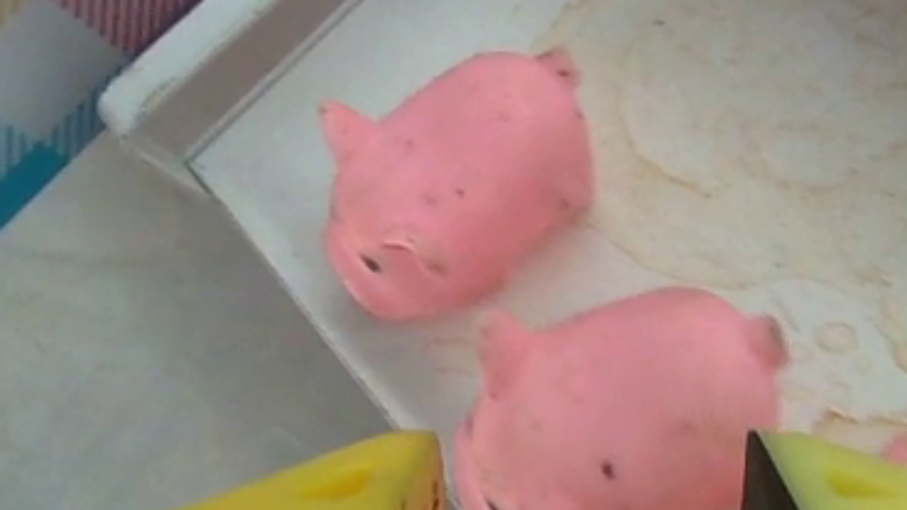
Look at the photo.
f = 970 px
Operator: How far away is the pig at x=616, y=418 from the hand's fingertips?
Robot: 2.4 centimetres.
